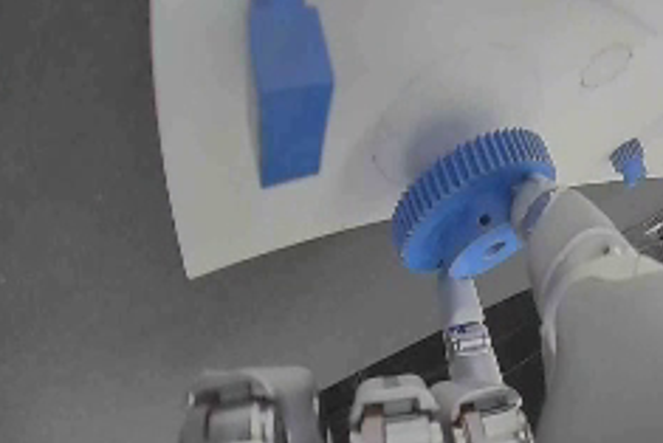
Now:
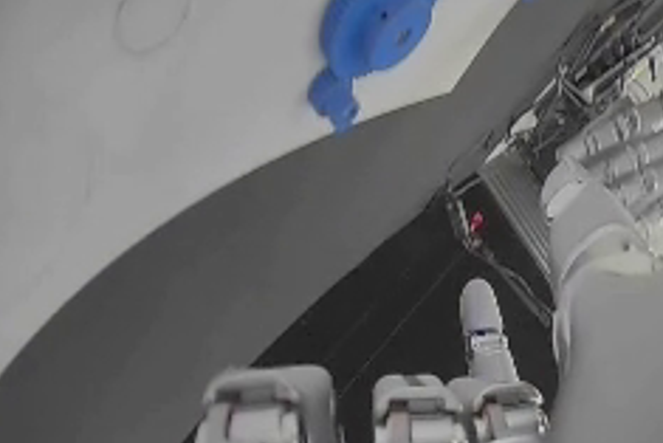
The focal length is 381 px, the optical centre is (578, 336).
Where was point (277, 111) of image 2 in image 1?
[592, 154]
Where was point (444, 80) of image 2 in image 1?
out of view
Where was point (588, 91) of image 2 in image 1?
out of view
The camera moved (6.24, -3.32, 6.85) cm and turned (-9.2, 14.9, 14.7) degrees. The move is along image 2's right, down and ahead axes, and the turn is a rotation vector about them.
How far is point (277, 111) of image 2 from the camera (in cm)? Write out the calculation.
Same point in image 1: (592, 154)
Lens distortion: too large to triangulate
Depth by eye ≈ 12.9 cm
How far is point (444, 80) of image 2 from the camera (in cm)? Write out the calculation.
Same point in image 1: out of view, so can't triangulate
Depth by eye ≈ 27.2 cm
